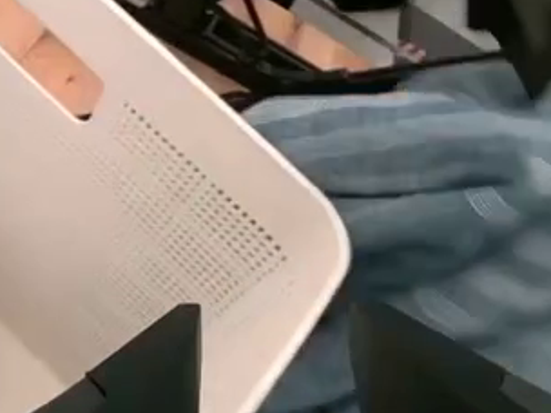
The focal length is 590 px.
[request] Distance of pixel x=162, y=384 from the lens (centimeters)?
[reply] 7.0 centimeters
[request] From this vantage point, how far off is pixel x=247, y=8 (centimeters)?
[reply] 61.1 centimeters
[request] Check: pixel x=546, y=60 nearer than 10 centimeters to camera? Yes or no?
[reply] no
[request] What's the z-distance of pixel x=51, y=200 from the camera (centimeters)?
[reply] 24.1 centimeters
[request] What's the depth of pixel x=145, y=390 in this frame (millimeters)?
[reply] 68 millimeters
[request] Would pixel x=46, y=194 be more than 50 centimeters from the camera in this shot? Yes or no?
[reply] no
